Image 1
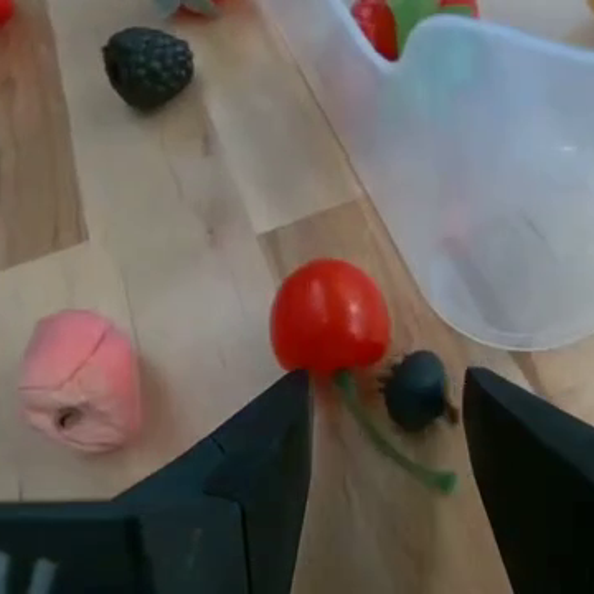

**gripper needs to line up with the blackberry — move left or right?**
Left

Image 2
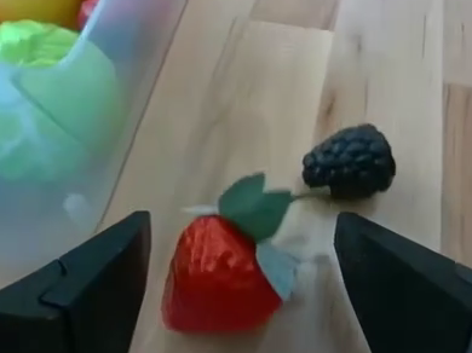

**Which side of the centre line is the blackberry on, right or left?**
Right

